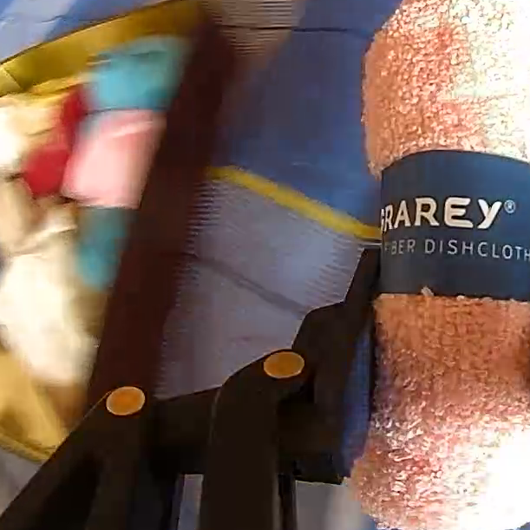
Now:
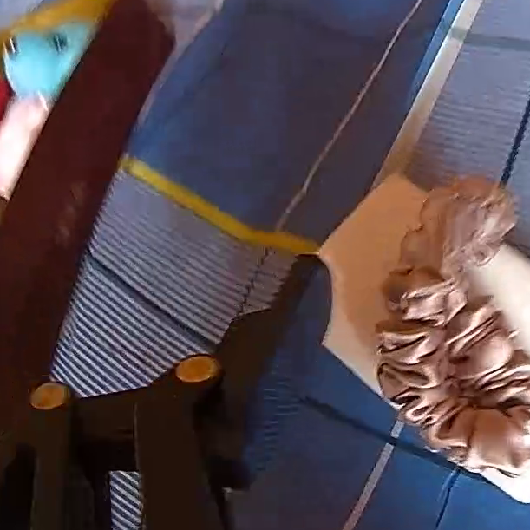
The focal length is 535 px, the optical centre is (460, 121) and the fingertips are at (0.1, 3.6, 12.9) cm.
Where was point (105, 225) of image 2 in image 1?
[210, 228]
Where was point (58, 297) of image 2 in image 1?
[167, 297]
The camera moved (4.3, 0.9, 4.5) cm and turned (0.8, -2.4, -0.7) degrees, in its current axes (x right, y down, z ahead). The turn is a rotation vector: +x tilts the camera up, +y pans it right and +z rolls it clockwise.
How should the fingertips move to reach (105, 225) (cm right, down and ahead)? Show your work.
Same point in image 1: (210, 228)
Lens distortion: too large to triangulate
Depth by eye ≈ 19.4 cm
Right of the camera ≈ -15.6 cm
Down from the camera ≈ 4.6 cm
From the fingertips = (right, down, depth) − fingertips = (-15.6, 4.6, 19.4) − (0.1, 3.6, 12.9) = (-15.7, 1.0, 6.5) cm
If I closed now, would that point be between the fingertips? no
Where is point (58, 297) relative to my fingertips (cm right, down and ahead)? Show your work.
Same point in image 1: (167, 297)
Lens distortion: too large to triangulate
Depth by eye ≈ 17.4 cm
Right of the camera ≈ -17.5 cm
Down from the camera ≈ 7.7 cm
From the fingertips = (right, down, depth) − fingertips = (-17.5, 7.7, 17.4) − (0.1, 3.6, 12.9) = (-17.6, 4.1, 4.5) cm
If I closed now, would that point be between the fingertips? no
